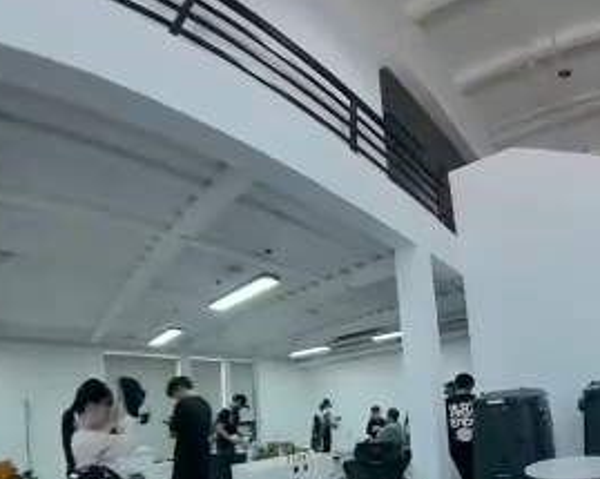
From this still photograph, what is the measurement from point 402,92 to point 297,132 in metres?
3.115

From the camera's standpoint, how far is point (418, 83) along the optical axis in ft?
14.023

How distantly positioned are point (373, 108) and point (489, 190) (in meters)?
1.506

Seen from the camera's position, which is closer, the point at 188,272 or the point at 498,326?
the point at 498,326

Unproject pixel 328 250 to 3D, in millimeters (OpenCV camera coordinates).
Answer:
(293, 108, 3575)

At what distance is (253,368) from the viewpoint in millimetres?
5709

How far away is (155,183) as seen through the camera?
2564mm

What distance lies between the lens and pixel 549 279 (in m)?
2.569

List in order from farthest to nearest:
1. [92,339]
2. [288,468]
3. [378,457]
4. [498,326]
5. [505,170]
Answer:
1. [92,339]
2. [288,468]
3. [505,170]
4. [498,326]
5. [378,457]

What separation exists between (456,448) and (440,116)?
4.371 metres

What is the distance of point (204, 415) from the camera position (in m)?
2.923

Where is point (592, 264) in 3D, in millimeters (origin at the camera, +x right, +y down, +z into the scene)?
(2536, 13, 2334)

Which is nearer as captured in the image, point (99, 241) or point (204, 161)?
point (204, 161)

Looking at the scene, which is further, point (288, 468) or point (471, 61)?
point (471, 61)

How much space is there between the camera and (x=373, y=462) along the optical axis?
84.15 inches

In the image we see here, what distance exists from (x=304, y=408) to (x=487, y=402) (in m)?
4.371

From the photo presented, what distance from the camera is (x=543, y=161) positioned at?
304.2 cm

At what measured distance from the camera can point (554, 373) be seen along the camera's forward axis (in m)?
2.201

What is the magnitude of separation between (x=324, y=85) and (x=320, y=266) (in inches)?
72.30

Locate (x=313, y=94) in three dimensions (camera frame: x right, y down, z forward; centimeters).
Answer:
(6.9, -112.6, 274.8)

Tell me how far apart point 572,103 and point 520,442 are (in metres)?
5.798

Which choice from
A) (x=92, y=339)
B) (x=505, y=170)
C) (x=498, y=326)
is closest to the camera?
(x=498, y=326)

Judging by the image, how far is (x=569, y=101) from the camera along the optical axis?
4.772m
